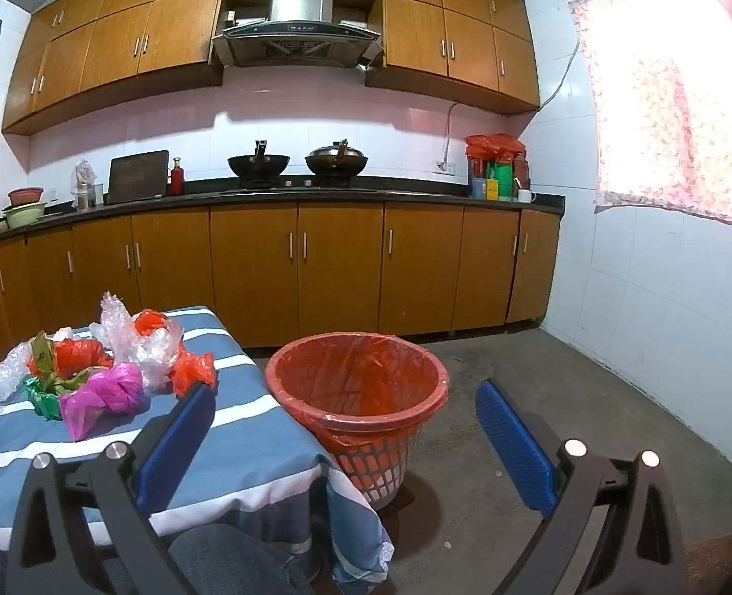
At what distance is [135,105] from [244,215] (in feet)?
4.141

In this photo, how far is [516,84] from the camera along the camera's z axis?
148.6cm

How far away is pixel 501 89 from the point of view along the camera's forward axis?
1.479 m

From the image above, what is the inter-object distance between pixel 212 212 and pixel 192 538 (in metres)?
1.228

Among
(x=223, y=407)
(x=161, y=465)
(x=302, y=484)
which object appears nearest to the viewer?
(x=161, y=465)

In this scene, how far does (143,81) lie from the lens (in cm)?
106.1

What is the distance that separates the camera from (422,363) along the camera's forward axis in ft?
1.754

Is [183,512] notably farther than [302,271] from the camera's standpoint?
No

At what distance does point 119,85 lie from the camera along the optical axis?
3.241 ft

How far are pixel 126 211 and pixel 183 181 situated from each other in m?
0.562

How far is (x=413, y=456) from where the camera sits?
35.28 inches

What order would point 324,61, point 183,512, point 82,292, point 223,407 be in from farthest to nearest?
point 324,61, point 82,292, point 223,407, point 183,512

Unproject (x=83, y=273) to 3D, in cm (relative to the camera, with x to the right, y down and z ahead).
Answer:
(-133.9, -11.6, 104.1)

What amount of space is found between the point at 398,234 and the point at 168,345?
1.169 m

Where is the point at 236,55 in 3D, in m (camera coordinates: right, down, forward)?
(-0.690, -1.343, 1.245)

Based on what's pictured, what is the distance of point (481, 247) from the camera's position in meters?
1.527

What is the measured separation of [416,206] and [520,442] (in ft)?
4.552

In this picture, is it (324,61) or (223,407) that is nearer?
(223,407)

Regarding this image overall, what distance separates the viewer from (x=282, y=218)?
1251mm

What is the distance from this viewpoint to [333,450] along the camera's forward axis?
360 mm

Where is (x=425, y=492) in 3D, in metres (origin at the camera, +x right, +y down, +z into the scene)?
(0.174, 0.549, 0.755)

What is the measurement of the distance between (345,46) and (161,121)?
116.8 centimetres

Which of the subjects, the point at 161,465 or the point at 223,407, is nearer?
the point at 161,465
